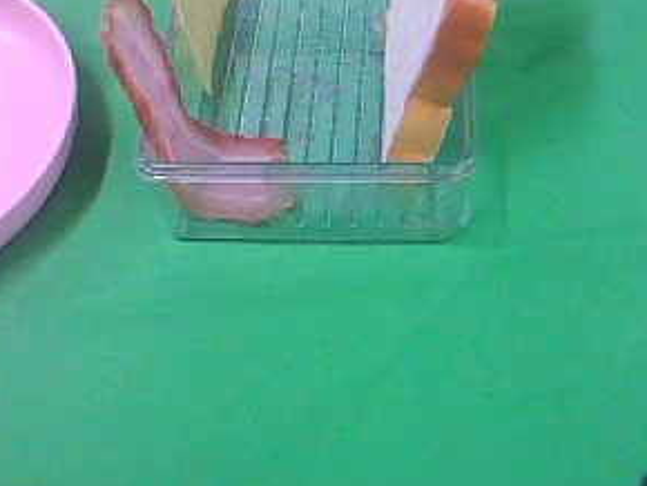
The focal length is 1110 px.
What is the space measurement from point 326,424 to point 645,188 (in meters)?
0.174

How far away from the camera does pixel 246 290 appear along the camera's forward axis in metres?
0.447

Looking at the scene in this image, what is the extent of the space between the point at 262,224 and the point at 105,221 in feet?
0.227

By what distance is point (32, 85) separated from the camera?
1.688 ft

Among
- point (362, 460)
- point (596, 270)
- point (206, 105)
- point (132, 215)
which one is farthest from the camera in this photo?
point (206, 105)

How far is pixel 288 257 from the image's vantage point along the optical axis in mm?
456

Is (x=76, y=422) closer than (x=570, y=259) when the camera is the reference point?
Yes

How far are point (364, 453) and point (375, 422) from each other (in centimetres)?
1.4

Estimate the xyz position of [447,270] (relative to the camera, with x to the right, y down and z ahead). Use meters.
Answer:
(0.050, 0.011, 0.446)

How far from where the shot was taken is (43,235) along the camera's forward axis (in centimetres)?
47.3

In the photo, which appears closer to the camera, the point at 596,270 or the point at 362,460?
the point at 362,460

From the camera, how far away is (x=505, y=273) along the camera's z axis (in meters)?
0.444

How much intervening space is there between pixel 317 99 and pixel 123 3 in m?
0.116

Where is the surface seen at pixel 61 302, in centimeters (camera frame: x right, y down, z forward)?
(-10.5, 2.4, 44.9)

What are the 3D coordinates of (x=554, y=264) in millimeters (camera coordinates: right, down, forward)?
(92, 9, 445)

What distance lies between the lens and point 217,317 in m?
0.438

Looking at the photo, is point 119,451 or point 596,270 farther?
point 596,270

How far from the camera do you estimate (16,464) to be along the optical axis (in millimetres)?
401

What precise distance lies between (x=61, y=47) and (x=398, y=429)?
237 mm

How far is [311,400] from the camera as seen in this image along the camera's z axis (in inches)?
16.16

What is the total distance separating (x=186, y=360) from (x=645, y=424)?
171 mm

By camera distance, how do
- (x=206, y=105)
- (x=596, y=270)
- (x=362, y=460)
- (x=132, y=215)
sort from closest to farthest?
1. (x=362, y=460)
2. (x=596, y=270)
3. (x=132, y=215)
4. (x=206, y=105)

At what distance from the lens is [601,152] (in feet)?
1.588
